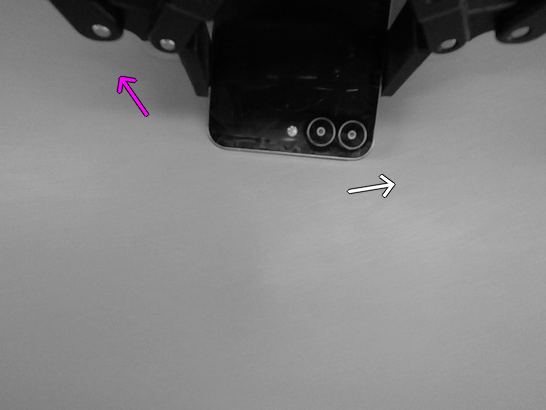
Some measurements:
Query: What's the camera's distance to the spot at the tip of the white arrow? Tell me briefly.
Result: Close to 163 mm.
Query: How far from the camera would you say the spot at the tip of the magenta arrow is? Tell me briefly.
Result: I'd estimate 168 mm.
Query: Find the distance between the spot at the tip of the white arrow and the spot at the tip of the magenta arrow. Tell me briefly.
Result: Roughly 147 mm.
